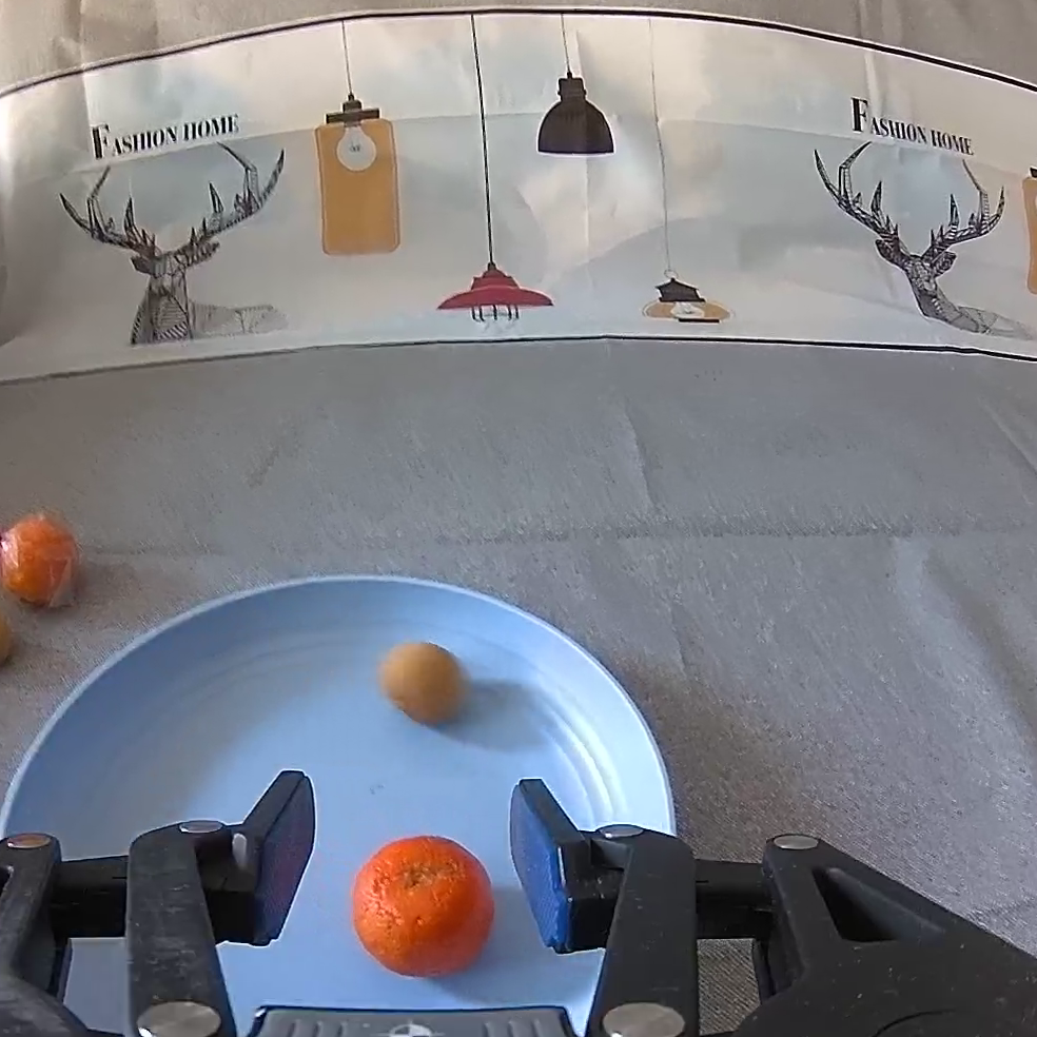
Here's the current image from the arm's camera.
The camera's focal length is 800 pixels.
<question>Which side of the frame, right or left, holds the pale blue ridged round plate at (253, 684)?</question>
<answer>Left</answer>
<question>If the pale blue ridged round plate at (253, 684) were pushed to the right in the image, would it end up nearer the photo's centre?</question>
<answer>Yes</answer>
